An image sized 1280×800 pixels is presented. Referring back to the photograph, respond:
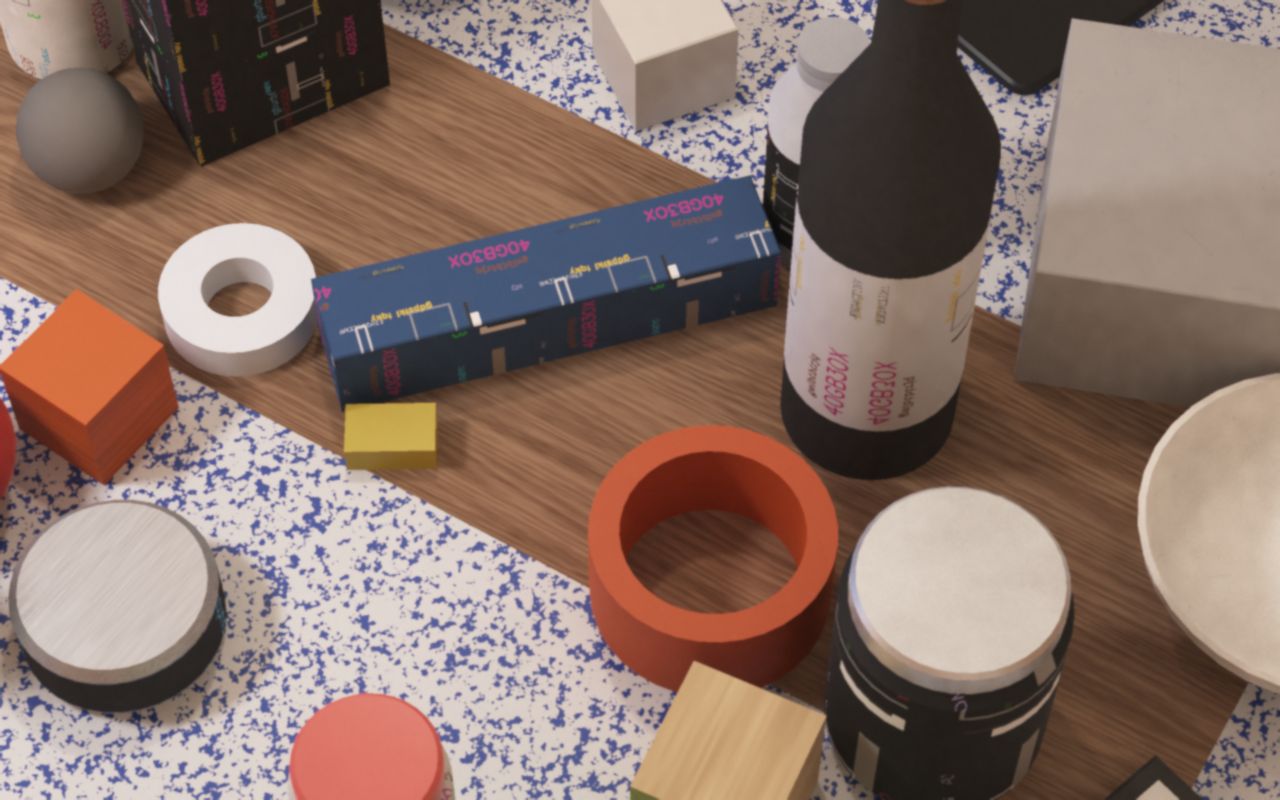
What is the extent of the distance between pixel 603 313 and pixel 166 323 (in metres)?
0.191

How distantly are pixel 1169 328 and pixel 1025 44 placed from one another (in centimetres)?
20.4

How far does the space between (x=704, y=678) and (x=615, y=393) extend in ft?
0.597

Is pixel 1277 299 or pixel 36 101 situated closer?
pixel 1277 299

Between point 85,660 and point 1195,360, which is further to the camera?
point 1195,360

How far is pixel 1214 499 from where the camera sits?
1202 mm

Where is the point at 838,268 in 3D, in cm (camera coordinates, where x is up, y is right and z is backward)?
(5.1, 7.7, -109.9)

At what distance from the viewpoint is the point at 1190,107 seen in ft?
4.009

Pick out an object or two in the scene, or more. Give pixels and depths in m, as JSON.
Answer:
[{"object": "box", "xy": [547, 292], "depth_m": 1.219}, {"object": "jar", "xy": [947, 646], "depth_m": 1.044}]

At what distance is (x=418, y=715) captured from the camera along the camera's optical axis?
104.4 cm

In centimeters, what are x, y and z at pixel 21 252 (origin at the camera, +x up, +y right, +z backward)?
(6.6, -27.9, -128.2)

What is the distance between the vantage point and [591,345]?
1.249 m

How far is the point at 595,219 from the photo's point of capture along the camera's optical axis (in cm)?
124.0

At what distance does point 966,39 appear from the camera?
133.9cm

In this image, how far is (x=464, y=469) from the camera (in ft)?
4.005

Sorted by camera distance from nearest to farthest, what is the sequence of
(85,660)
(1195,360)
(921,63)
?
1. (921,63)
2. (85,660)
3. (1195,360)

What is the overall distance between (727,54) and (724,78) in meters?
0.017

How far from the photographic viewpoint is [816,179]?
1.071 metres
